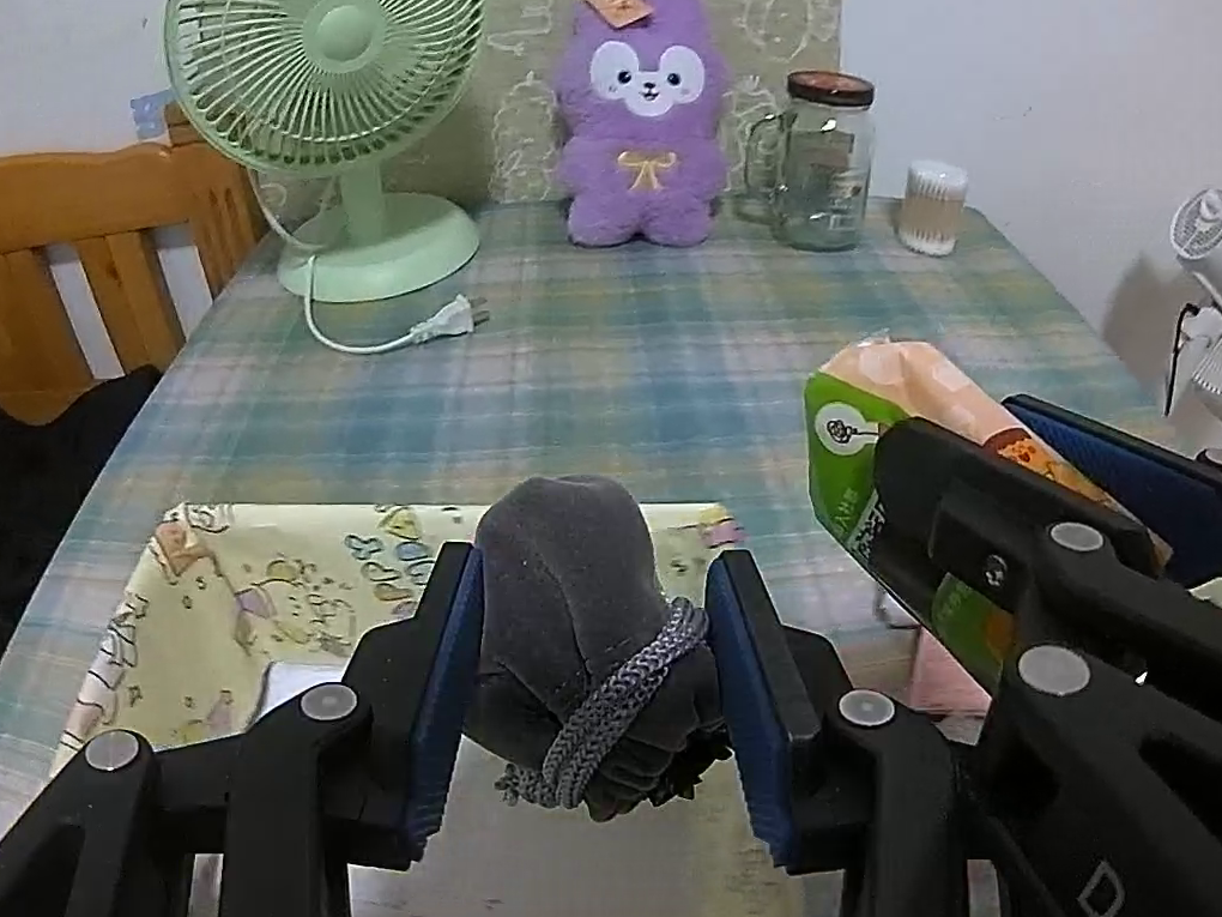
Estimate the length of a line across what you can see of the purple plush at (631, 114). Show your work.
True size ≈ 12.8 cm
Edges: (563, 115), (719, 113)
Apparent size = √((719 − 563)² + (115 − 113)²) = 156 px
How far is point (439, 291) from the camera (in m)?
0.551
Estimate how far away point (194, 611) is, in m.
0.227
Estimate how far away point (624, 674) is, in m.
0.103
